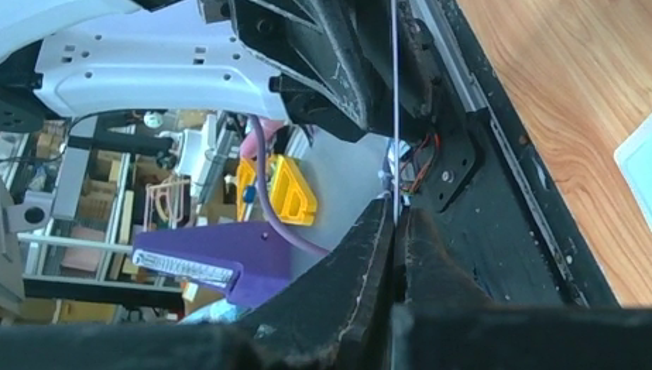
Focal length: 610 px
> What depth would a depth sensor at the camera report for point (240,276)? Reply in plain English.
84.9 centimetres from the camera.
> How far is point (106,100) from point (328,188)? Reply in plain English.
Approximately 34.8 centimetres.
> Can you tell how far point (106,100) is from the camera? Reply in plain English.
51.3 centimetres.
